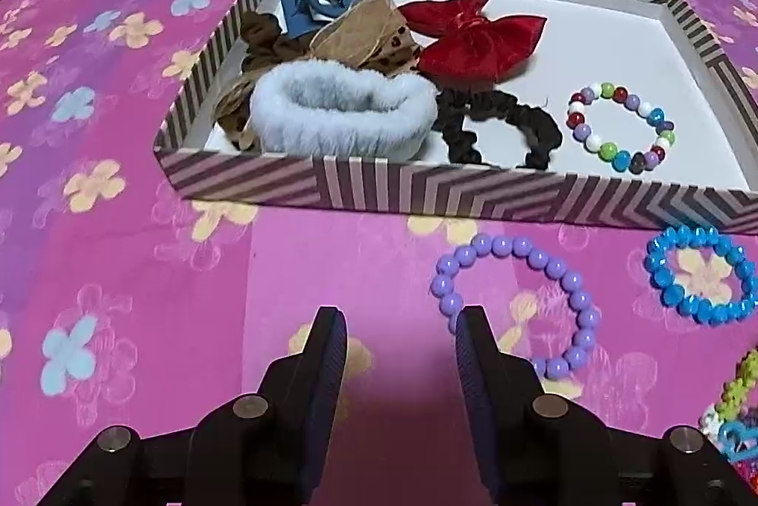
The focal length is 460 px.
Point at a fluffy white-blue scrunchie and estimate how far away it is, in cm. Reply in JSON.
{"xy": [297, 96], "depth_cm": 19.1}
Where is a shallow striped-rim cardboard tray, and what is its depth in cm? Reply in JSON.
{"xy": [201, 174], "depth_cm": 19.2}
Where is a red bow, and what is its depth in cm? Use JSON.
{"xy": [475, 49], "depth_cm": 25.7}
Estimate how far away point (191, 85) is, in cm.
21.5
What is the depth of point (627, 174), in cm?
22.4
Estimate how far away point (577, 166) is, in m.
0.227
